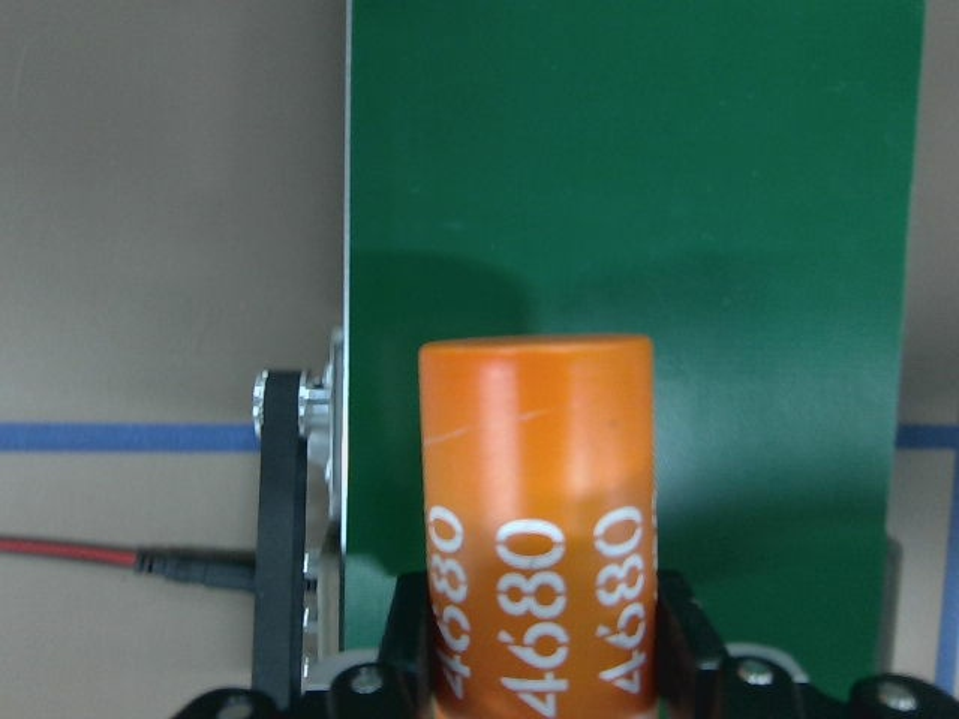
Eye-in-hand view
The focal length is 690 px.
the orange cylinder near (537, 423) observed depth (inches): 4.3
shift to point the gripper at the orange cylinder (inches; count right and down as positive): (-0.1, -2.1)
